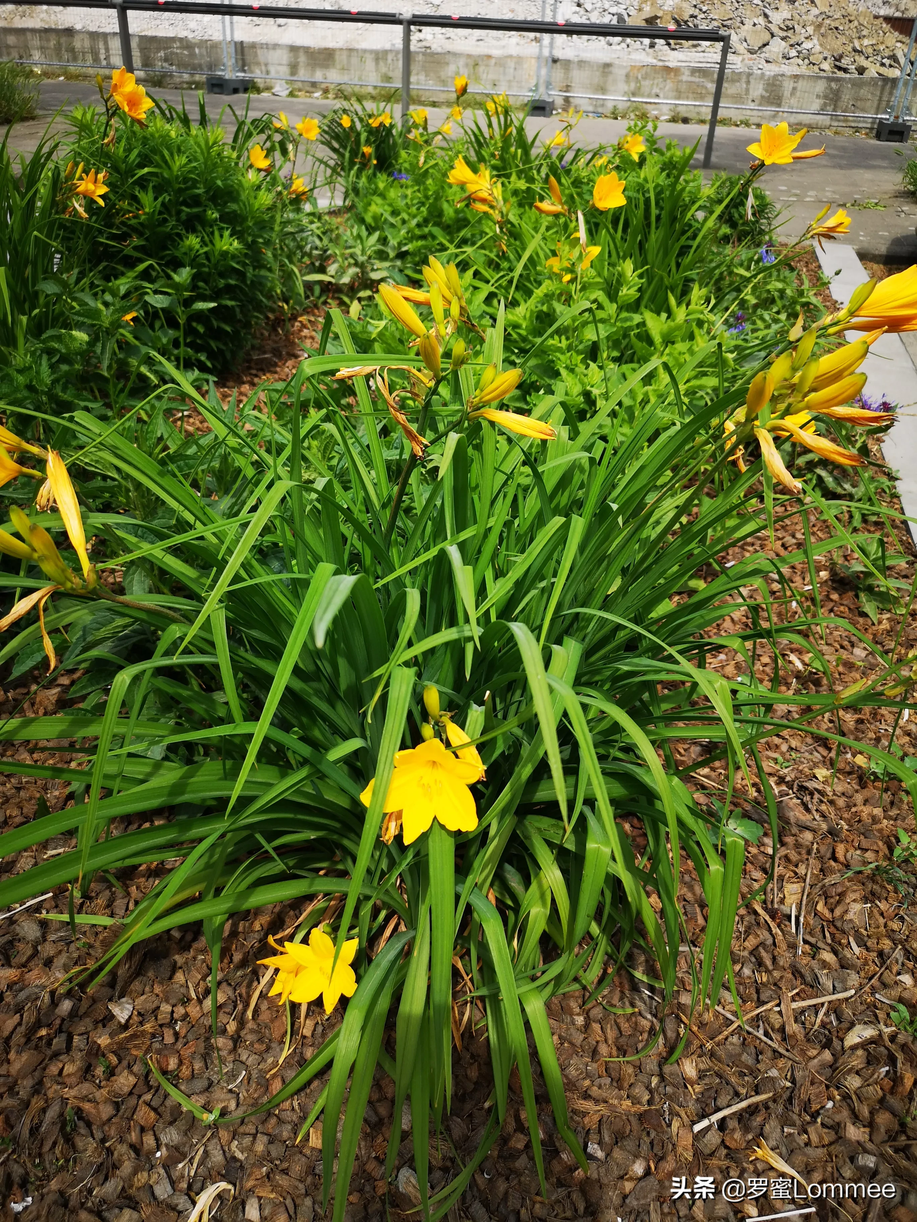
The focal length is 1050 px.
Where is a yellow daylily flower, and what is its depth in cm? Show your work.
Pixel: (429, 791)
Edges: (363, 790), (471, 793)
Size in pixels = sqrt((471 - 363)**2 + (793 - 790)**2) = 108 px
True size ~ 9.9 cm
Distance from the camera = focal length * true size / size in pixels = 1050 * 9.9 / 108 = 96.2 cm
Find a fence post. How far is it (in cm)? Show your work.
Pixel: (715, 102)
Edges: (705, 169), (728, 34)
Size in pixels = sqrt((728 - 705)**2 + (169 - 34)**2) = 137 px
True size ~ 56.2 cm
Distance from the camera = focal length * true size / size in pixels = 1050 * 56.2 / 137 = 430.7 cm
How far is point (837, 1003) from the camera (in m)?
1.243
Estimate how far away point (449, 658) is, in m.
1.135
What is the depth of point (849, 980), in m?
1.264
